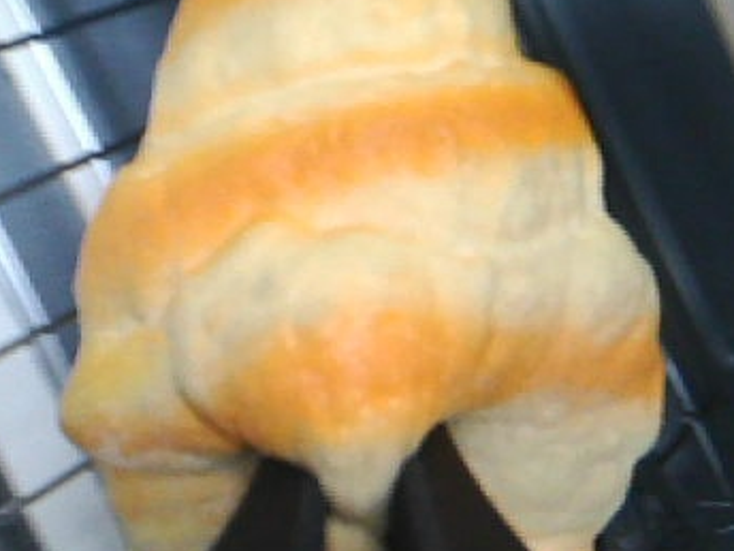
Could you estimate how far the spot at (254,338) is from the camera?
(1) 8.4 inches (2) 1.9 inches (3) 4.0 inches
(3)
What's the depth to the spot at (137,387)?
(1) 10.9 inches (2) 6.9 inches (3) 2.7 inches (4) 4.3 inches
(4)
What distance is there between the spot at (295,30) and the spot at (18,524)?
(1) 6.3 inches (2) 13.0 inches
(1)
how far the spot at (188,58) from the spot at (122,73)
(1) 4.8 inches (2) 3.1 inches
(1)
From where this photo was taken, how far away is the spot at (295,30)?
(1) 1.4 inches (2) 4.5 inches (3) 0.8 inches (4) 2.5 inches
(2)
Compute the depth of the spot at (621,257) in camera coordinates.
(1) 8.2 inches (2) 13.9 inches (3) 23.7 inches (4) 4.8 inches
(4)
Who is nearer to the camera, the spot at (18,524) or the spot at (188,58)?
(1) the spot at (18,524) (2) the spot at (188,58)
(2)
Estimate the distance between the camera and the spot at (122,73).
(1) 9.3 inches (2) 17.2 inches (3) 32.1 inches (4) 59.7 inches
(1)
